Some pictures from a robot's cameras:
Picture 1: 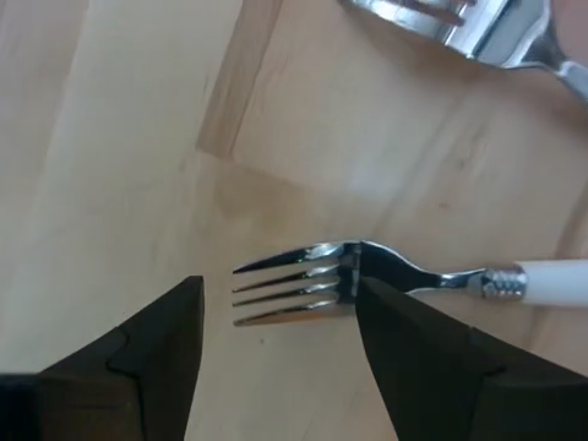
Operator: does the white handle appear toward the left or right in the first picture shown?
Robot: right
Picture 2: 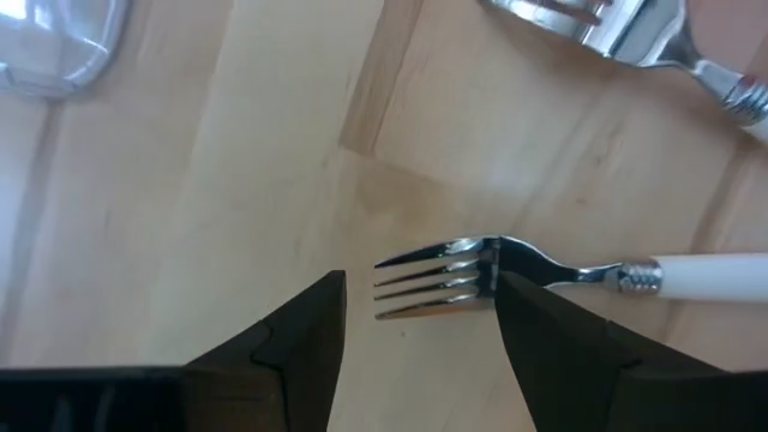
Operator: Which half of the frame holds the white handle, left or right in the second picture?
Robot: right
